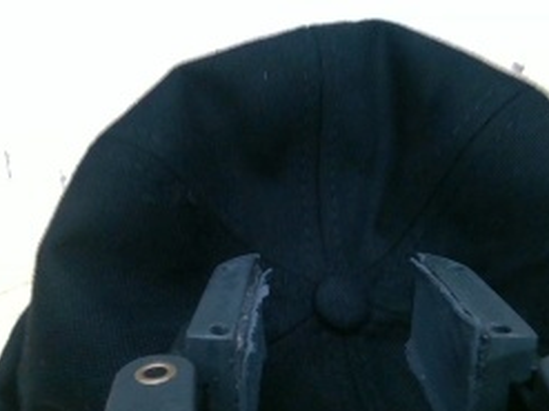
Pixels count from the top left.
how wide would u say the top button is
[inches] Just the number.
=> 0.6
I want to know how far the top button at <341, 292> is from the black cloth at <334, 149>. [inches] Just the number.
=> 1.6
